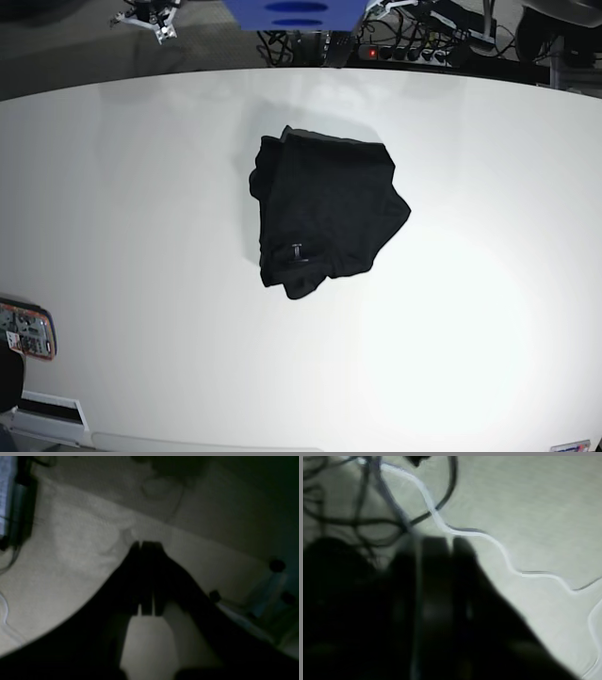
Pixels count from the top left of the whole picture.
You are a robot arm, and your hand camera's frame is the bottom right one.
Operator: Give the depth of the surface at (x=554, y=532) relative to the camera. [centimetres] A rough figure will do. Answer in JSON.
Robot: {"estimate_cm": 90}
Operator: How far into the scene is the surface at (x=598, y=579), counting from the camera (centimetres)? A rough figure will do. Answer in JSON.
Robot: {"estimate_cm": 104}
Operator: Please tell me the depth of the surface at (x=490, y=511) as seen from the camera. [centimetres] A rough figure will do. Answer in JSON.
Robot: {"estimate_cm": 79}
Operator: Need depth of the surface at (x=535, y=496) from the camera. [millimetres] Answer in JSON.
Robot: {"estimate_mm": 821}
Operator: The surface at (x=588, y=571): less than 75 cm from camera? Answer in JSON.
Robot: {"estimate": false}
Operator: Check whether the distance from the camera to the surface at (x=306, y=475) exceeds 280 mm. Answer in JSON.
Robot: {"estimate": true}
